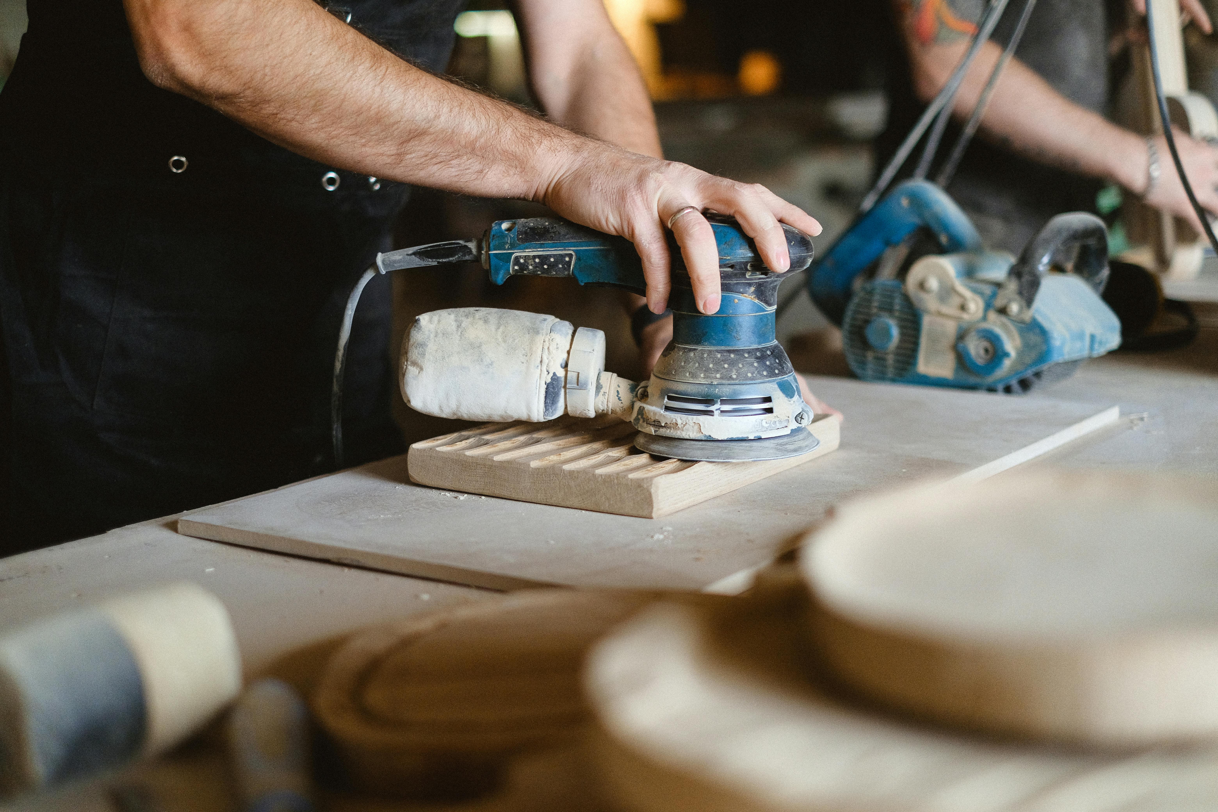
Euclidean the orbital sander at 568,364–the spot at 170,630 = 43.4 cm
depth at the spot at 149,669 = 72.6 cm
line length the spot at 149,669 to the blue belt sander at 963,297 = 87.3 cm
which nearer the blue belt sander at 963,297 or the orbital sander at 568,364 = the orbital sander
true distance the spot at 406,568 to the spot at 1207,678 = 48.9 cm
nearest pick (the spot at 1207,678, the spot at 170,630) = the spot at 1207,678
